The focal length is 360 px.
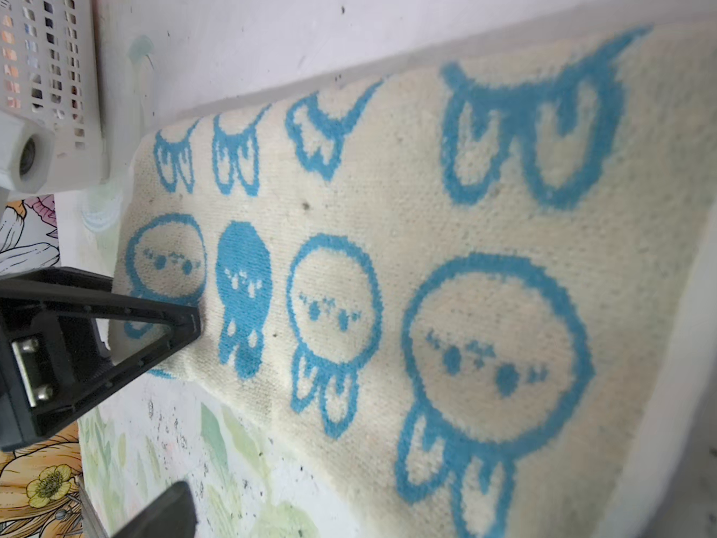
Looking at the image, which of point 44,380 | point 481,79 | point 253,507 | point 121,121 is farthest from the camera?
point 121,121

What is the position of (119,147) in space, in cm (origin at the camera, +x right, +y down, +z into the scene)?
(-20.3, -9.5, 32.4)

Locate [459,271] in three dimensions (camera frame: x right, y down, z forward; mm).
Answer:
(26, 1, 93)

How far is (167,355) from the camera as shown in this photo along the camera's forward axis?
0.18 meters

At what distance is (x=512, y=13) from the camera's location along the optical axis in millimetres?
93

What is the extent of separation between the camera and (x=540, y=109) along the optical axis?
0.254 feet

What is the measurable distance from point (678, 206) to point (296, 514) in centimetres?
18.8

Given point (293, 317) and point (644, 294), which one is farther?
point (293, 317)

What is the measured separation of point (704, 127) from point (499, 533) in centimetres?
9.0

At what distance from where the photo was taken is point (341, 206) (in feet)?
0.39

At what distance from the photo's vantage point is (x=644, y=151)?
0.07 meters

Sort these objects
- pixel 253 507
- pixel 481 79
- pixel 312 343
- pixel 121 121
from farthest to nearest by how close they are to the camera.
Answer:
1. pixel 121 121
2. pixel 253 507
3. pixel 312 343
4. pixel 481 79

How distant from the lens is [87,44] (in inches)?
13.02

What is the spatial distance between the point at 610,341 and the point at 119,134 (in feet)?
1.24

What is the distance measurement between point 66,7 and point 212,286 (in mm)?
295

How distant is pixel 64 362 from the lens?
16.2 centimetres

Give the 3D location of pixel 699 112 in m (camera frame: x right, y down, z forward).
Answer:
(0.059, -0.025, 0.062)

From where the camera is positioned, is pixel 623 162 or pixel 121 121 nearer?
pixel 623 162

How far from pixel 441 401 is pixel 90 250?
471 millimetres

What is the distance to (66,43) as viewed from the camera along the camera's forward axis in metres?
0.32

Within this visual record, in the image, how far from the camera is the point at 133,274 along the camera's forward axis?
22.1cm
